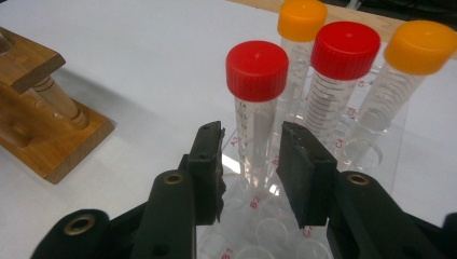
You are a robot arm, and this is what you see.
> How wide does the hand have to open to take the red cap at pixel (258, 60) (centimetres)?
approx. 1.9 cm
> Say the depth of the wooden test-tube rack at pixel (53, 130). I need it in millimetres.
approx. 208 mm
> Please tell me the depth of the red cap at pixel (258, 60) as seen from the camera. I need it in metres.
approx. 0.074 m
